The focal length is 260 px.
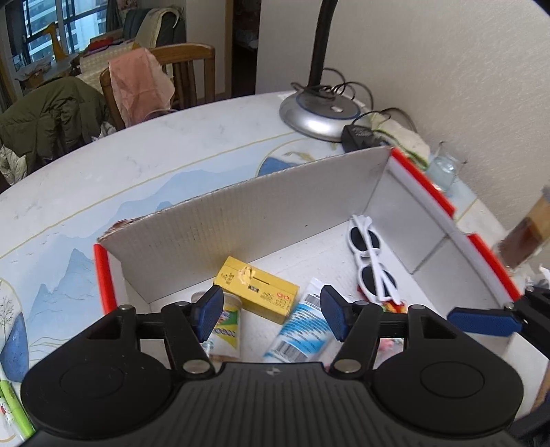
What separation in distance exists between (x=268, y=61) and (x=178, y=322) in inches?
41.14

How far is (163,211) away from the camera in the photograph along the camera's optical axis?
16.4cm

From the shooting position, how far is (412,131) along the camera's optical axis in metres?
0.47

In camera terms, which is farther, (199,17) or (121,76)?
(199,17)

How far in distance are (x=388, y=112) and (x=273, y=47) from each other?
0.54 meters

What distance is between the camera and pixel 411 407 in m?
0.04

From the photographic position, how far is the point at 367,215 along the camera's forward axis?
313 millimetres

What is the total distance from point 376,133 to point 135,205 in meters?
0.44

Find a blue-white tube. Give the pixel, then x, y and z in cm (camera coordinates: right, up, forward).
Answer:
(302, 326), at (2.6, -8.3, 20.9)

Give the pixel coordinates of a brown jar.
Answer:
(526,233)

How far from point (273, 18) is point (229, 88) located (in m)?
1.39

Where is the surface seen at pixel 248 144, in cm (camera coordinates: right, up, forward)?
(-3.8, 13.6, 40.0)

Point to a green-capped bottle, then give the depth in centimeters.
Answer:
(225, 326), 18.7 centimeters

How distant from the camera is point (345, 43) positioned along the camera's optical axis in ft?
1.82

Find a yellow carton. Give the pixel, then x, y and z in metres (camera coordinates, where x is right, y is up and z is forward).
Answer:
(256, 291), at (-0.013, -0.053, 0.218)

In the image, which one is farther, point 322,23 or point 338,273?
point 322,23

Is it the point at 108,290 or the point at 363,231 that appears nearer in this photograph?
the point at 108,290

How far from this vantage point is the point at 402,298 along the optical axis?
25.6cm

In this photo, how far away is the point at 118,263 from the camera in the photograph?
16.1 cm

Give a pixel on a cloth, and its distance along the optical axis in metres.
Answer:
(402, 137), 0.440 metres

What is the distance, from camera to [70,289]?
227 mm

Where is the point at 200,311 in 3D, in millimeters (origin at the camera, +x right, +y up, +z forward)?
(-30, -34, 101)
